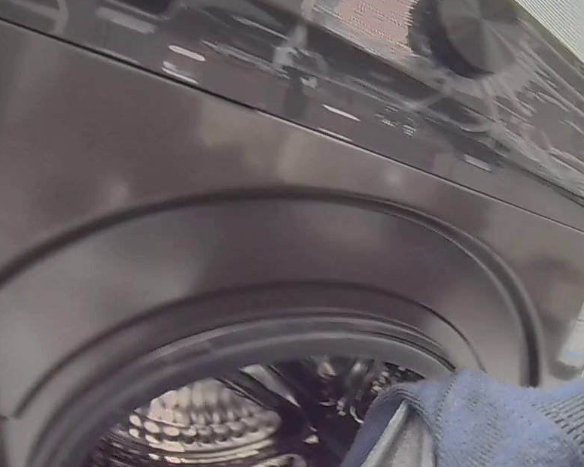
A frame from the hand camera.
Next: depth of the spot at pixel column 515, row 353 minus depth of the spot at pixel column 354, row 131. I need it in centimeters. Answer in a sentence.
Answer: My estimate is 9.7 cm.
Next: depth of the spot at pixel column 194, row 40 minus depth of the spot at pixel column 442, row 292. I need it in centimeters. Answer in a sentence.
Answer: My estimate is -8.7 cm.
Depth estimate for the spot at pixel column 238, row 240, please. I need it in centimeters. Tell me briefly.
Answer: Looks like 18.6 cm.
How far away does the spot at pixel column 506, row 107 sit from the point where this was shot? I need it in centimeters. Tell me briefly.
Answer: Estimated at 18.5 cm.
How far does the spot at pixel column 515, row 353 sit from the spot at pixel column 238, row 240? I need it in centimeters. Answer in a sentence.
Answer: It's about 23.4 cm.
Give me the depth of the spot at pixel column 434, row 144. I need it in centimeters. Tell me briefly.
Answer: About 18.5 cm.
